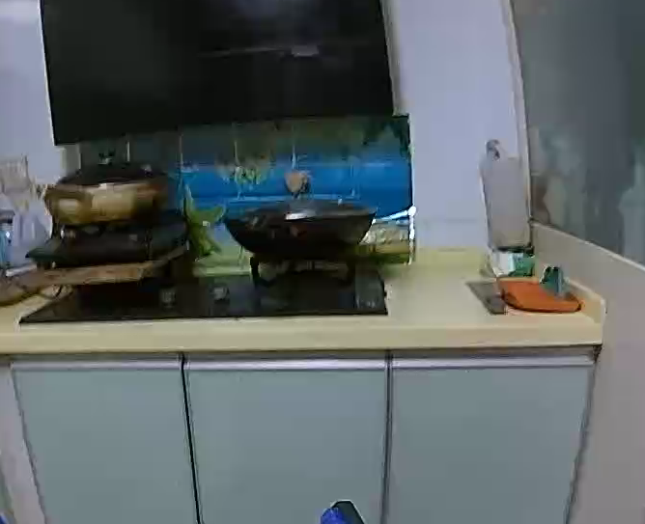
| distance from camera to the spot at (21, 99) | 150 centimetres |
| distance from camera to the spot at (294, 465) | 104 centimetres |
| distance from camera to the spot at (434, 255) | 151 centimetres |
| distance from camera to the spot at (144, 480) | 107 centimetres |
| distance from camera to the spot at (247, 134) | 149 centimetres |
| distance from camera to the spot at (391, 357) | 100 centimetres |
